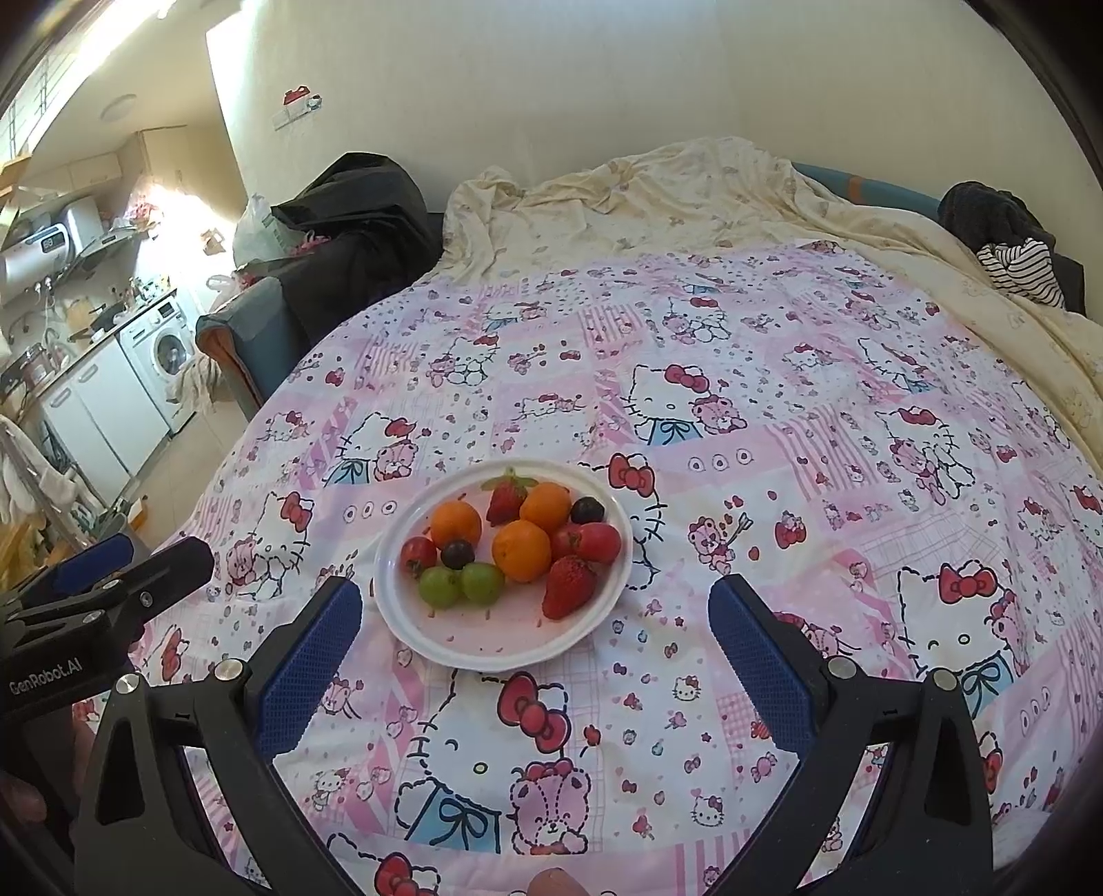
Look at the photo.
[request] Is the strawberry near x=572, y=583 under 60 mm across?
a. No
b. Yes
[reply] b. Yes
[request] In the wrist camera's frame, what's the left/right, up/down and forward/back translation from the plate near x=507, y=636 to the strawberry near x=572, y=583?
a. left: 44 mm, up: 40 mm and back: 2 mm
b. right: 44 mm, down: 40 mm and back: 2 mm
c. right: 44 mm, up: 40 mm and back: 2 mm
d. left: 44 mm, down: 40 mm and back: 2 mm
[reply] c. right: 44 mm, up: 40 mm and back: 2 mm
